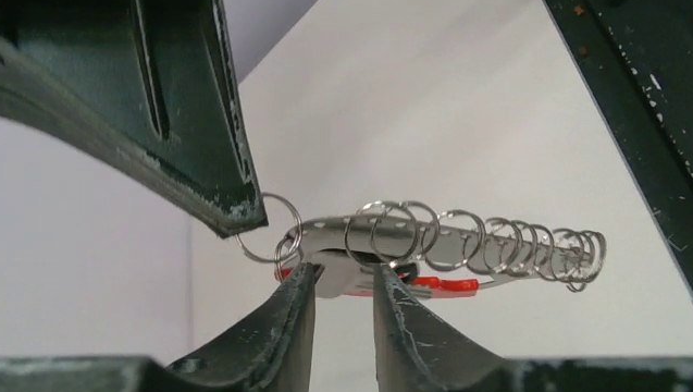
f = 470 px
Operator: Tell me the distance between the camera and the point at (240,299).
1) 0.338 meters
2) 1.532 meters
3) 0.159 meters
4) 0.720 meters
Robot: 4
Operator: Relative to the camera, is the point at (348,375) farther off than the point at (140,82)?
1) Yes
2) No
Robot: 1
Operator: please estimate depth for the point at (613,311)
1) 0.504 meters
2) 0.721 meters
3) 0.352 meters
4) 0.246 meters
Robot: 3
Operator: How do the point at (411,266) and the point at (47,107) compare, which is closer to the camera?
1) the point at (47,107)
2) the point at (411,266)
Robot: 1
